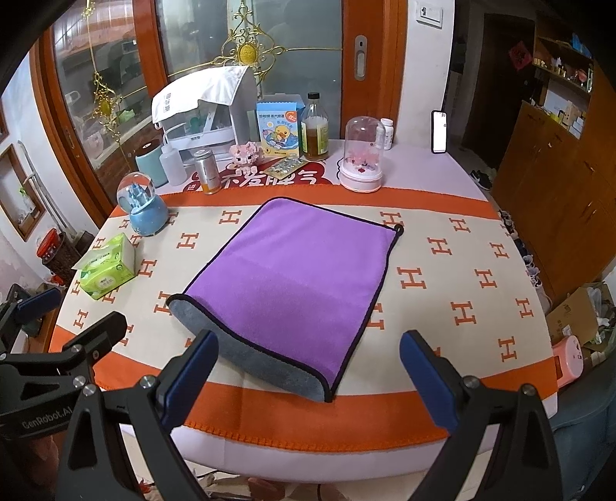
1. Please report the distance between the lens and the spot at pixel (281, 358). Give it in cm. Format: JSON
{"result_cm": 29.8}
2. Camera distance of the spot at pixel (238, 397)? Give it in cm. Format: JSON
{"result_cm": 27.9}
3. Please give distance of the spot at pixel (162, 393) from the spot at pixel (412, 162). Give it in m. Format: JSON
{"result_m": 0.777}
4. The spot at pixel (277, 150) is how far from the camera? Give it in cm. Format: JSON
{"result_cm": 64.8}
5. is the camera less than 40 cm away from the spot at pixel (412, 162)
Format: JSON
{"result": false}
